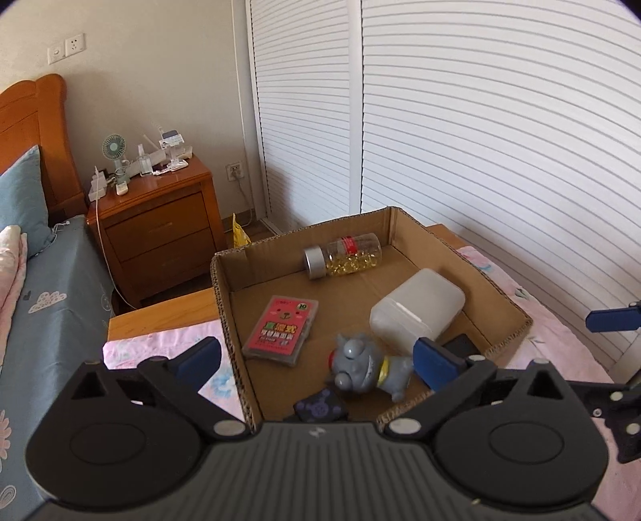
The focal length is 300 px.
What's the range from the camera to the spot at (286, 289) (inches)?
about 14.7 inches

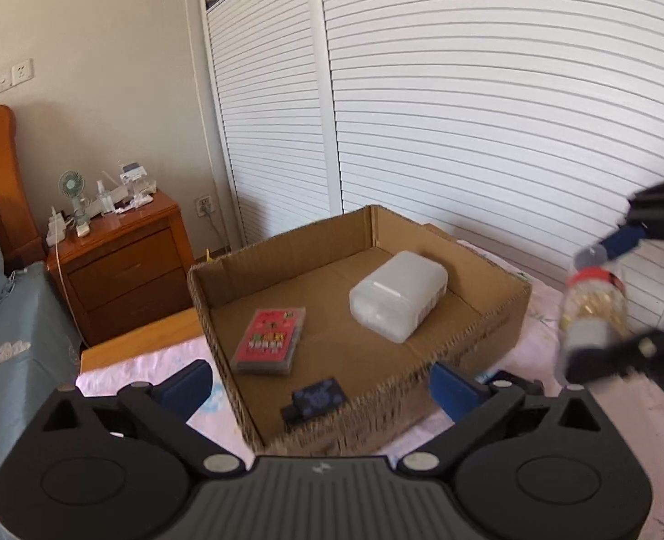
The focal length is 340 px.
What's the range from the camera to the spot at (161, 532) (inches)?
about 1.4 inches

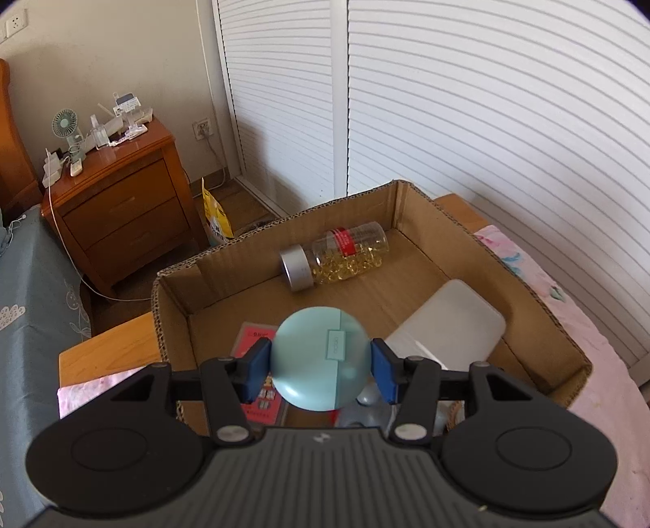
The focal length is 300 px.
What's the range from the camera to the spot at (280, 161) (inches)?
about 41.3 inches

